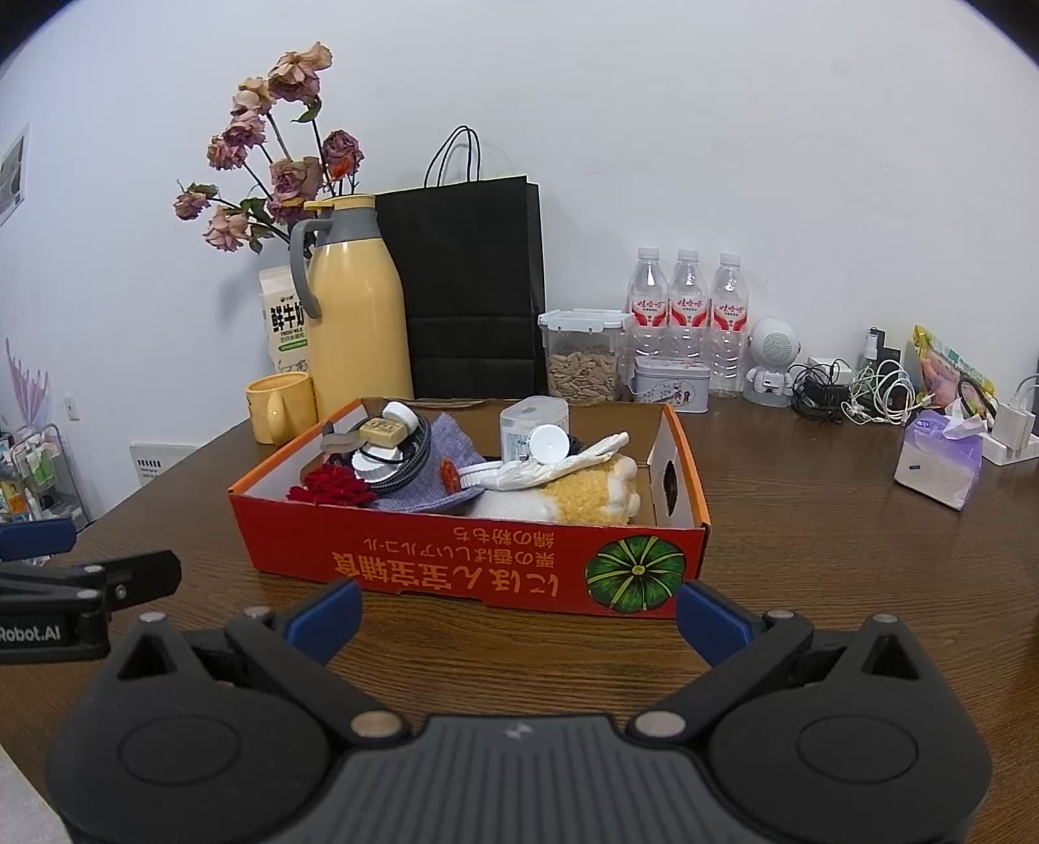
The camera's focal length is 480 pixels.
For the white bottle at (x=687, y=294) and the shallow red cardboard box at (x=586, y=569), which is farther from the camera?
the white bottle
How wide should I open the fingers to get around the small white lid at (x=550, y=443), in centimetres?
2.8 centimetres
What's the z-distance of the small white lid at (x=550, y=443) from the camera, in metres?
0.324 metres
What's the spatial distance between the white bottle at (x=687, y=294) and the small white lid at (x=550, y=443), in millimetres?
470 millimetres
